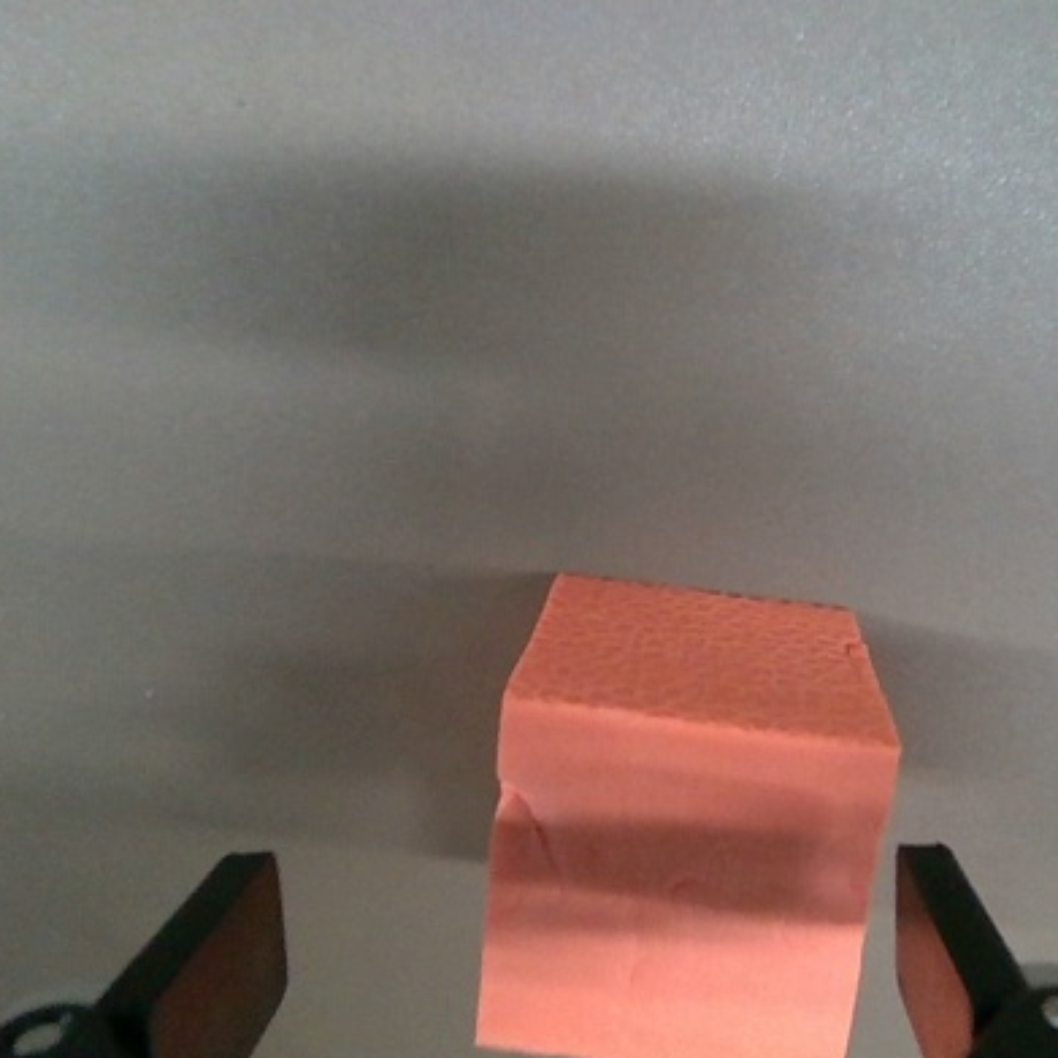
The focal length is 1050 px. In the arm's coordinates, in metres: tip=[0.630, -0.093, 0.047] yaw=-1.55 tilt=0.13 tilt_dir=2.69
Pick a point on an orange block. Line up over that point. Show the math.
Orange block: at (699, 750)
Spot straight below the gripper: (592, 877)
Gap right in the picture: about 0.016 m
Gap up in the picture: about 0.023 m
Picture right, in the arm's axes = (cos(yaw), sin(yaw)) = (cos(-1.55), sin(-1.55)) = (0.021, -1.000)
Picture up, in the arm's axes = (-sin(yaw), cos(yaw)) = (1.000, 0.021)
Move = gap right * picture right + gap up * picture up = 0.016 * (0.021, -1.000) + 0.023 * (1.000, 0.021) = (0.023, -0.016) m
Target = tip + move = (0.630, -0.093) + (0.023, -0.016) = (0.653, -0.109) m
Length of the move = sqrt(0.023^2 + (-0.016)^2) = 0.028 m
Lined up before moving (within 0.02 m)? 0.028 >= 0.02, so no
